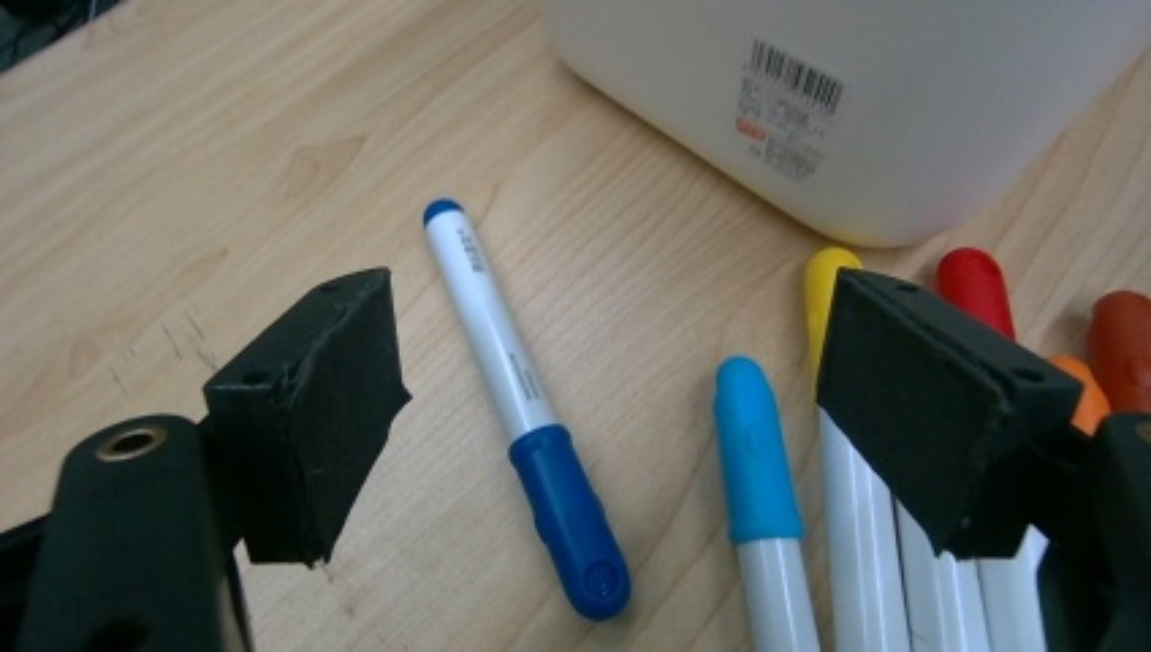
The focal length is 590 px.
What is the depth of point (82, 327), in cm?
20.7
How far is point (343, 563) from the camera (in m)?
0.160
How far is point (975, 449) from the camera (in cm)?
7.2
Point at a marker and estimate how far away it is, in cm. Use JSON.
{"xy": [574, 528], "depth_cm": 14.5}
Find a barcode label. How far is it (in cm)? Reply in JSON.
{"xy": [804, 80], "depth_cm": 14.1}
